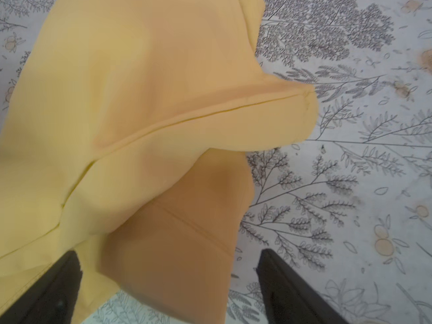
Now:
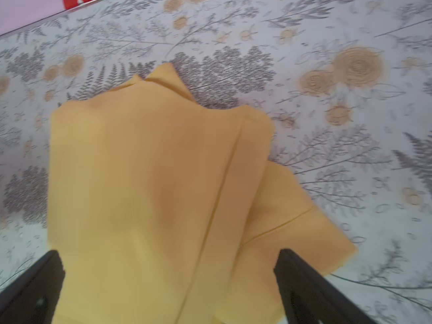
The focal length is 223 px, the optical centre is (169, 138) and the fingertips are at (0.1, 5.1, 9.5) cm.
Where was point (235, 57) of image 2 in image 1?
[351, 8]
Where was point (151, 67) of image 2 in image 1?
out of view
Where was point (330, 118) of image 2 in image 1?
out of view
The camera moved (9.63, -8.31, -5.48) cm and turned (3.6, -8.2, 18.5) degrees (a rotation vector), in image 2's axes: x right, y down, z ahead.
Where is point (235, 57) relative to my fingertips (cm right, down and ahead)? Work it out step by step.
In image 1: (351, 8)
Lens distortion: small
Without the rotation = (351, 8) rotated by (-3.6, 8.2, -18.5) degrees = (345, -48)
Parallax in x = 345 - 235 = 110 px
Pixels from centre = 345 - 169 = 176 px
Depth = (focal length · move right - pixels from centre · move ahead) / parallax = (223 · 9.63 - 176 · (-5.48)) / 110 = (2147.49 - (-964.48)) / 110 = 3111.97 / 110 = 28.3 cm
Right of the camera ≈ 8.4 cm
Down from the camera ≈ -9.5 cm
From the fingertips = (right, down, depth) - fingertips = (8.4, -9.5, 28.3) - (0.1, 5.1, 9.5) = (8.3, -14.6, 18.8) cm
Between the fingers? no
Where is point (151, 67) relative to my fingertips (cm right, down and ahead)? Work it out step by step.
In image 1: out of view, so can't triangulate
Depth by eye ≈ 30.7 cm
Right of the camera ≈ -2.4 cm
Down from the camera ≈ -9.2 cm
From the fingertips = (right, down, depth) - fingertips = (-2.4, -9.2, 30.7) - (0.1, 5.1, 9.5) = (-2.5, -14.3, 21.2) cm
Between the fingers? no
